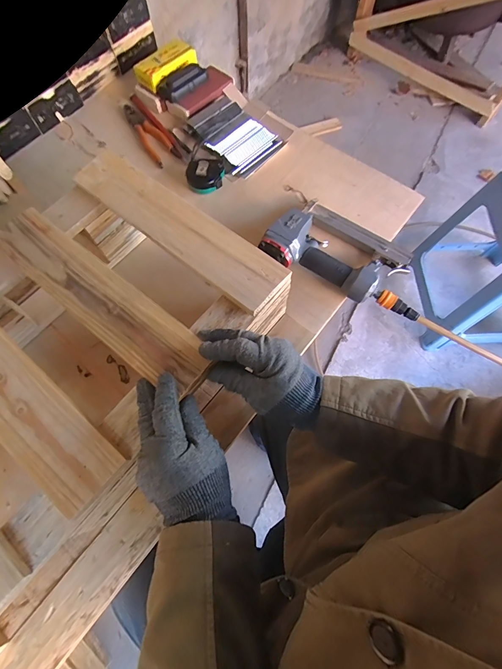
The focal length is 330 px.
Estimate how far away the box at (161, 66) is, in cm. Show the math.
Opposite edges: (139, 83), (191, 45)
True size parallel to the image plane ≈ 13.6 cm
Size in the image = √((191 - 139)² + (83 - 45)²) = 64 px
Depth = focal length × true size / size in the image = 330 × 13.6 / 64 = 70.1 cm
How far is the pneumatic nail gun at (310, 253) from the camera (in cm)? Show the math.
Opposite edges: (267, 229), (378, 291)
True size parallel to the image plane ≈ 21.2 cm
Size in the image = √((378 - 267)² + (291 - 229)²) = 127 px
Depth = focal length × true size / size in the image = 330 × 21.2 / 127 = 55.1 cm
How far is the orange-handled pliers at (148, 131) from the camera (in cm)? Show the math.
Opposite edges: (124, 104), (180, 158)
True size parallel to the image plane ≈ 16.2 cm
Size in the image = √((180 - 124)² + (158 - 104)²) = 78 px
Depth = focal length × true size / size in the image = 330 × 16.2 / 78 = 68.5 cm
